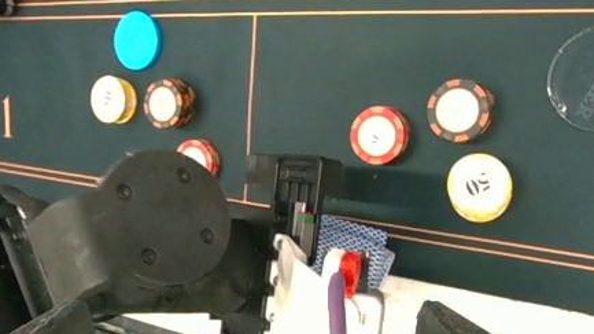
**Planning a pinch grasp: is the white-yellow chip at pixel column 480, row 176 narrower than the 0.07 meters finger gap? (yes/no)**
yes

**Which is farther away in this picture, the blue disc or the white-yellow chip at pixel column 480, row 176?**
the blue disc

